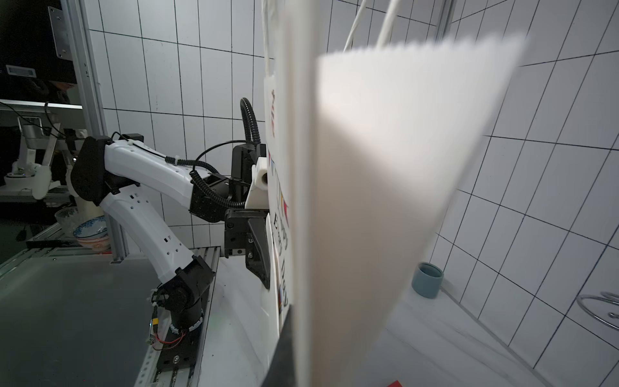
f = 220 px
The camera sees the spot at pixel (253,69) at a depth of 61.9 centimetres.
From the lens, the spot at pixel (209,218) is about 35.6 centimetres away.
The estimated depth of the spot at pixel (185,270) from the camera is 44.7 centimetres.
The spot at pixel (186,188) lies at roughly 35.9 centimetres from the camera.
